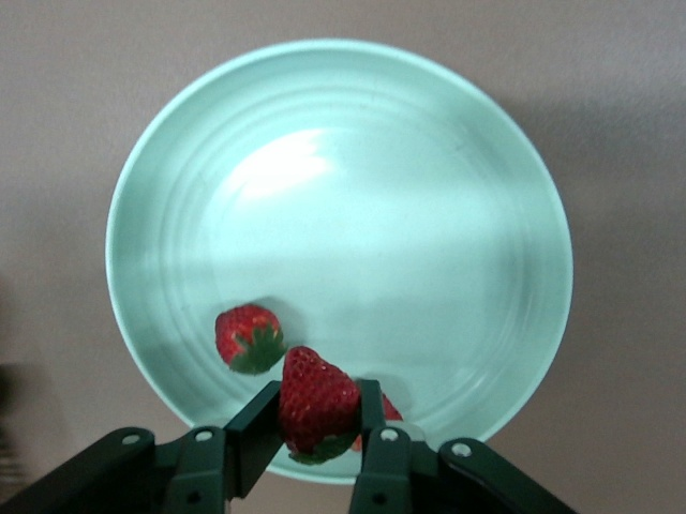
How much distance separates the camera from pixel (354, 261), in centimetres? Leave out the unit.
19.5
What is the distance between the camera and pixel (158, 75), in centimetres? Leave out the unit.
18.3
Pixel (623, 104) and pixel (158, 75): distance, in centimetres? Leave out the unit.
19.9
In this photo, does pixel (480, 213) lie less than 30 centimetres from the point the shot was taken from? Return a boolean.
True
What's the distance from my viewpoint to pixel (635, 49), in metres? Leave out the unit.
0.163
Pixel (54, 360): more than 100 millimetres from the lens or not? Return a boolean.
True
